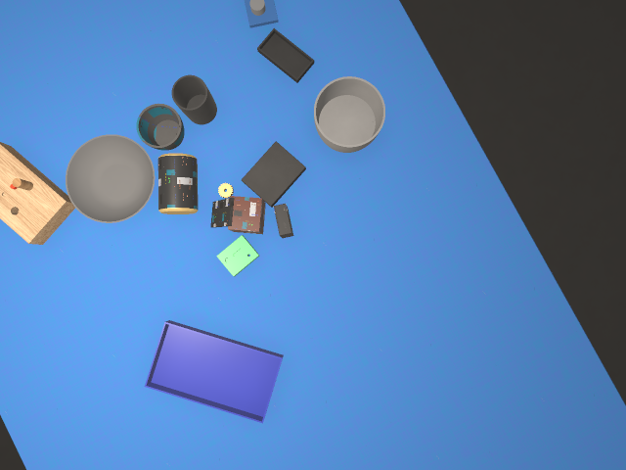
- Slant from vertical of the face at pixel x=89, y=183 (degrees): 55
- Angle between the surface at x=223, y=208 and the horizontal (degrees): 60
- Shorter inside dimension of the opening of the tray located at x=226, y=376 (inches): 4.8
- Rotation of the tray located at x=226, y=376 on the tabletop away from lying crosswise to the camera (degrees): 17
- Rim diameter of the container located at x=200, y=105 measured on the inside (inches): 2.4
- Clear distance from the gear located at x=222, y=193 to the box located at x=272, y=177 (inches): 0.9
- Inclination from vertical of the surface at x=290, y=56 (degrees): 90
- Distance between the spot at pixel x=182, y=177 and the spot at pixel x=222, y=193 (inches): 3.6
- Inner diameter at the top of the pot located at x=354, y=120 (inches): 5.0
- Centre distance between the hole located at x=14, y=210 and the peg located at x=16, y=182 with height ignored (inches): 2.1
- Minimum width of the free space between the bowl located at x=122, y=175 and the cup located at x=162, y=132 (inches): 0.4
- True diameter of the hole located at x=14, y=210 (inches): 0.6
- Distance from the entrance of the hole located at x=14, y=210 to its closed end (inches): 0.9
